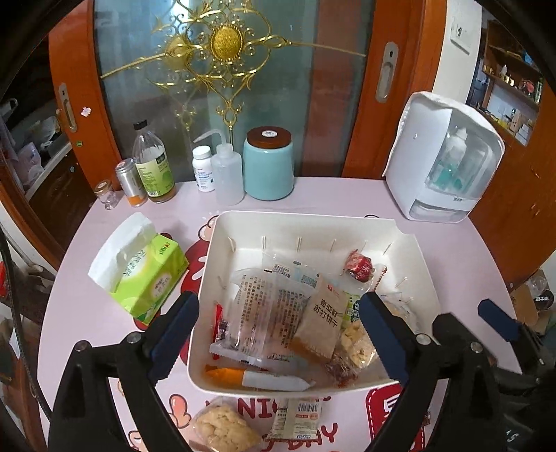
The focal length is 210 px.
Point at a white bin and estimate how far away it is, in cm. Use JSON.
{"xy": [415, 257], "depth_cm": 28.8}
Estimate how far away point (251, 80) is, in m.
0.36
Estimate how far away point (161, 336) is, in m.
0.07
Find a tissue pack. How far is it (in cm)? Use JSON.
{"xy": [139, 271], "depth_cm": 25.8}
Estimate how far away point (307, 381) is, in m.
0.21
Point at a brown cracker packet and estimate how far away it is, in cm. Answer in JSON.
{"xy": [321, 325], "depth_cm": 24.9}
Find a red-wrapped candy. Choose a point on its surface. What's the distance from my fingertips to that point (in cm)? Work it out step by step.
Where the fingertips would meet: pixel (276, 291), depth ≈ 13.1 cm
Red-wrapped candy: pixel (360, 266), depth ≈ 32.8 cm
Ahead = object depth - fingertip depth = 32.8 - 13.1 = 19.7 cm
Right of the fingertips ≈ 13.7 cm
Down from the fingertips ≈ 1.6 cm
Straight-line distance = √(ahead² + right² + down²) = √(19.7² + 13.7² + 1.6²) = 24.0 cm
